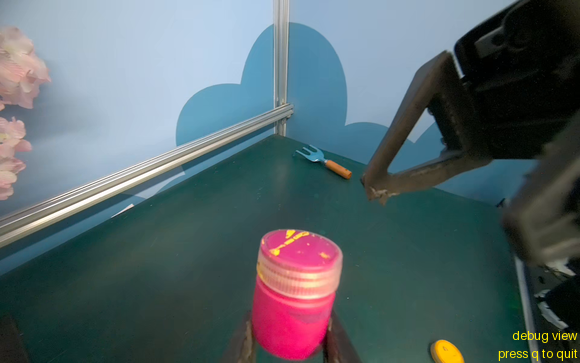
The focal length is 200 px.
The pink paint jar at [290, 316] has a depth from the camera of 74 mm.
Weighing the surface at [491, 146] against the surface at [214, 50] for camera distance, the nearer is the surface at [491, 146].
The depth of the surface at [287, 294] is 73 mm.
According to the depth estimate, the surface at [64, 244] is 372 mm from the camera.
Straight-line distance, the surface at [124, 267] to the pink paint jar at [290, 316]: 387 mm.
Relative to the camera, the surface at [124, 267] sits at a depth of 340 mm.
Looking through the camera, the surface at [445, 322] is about 304 mm away.
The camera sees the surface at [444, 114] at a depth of 109 mm.
